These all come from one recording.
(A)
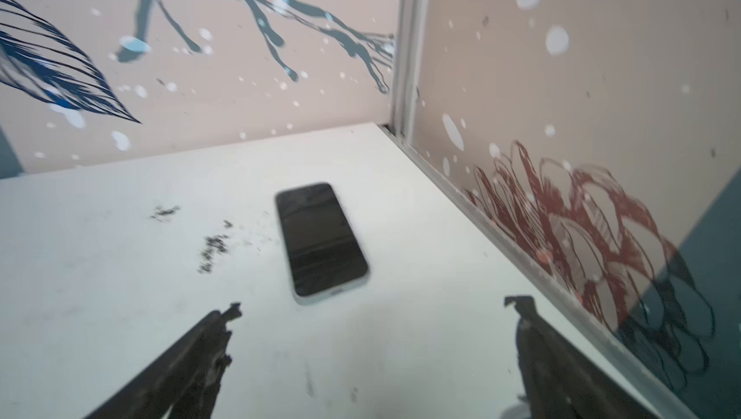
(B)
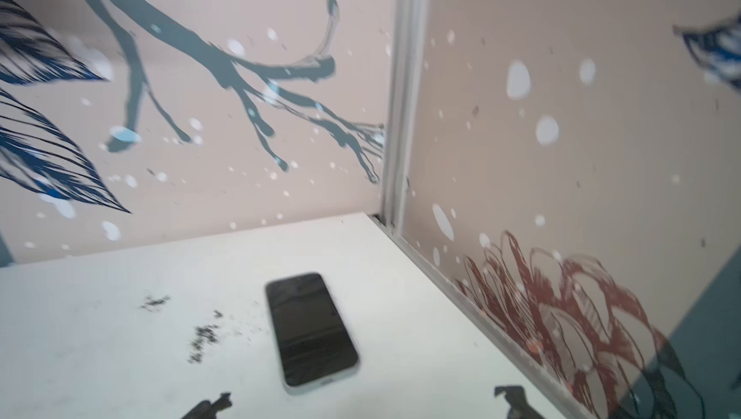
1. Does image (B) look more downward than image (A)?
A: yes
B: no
B
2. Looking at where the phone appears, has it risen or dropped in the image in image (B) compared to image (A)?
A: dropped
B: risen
A
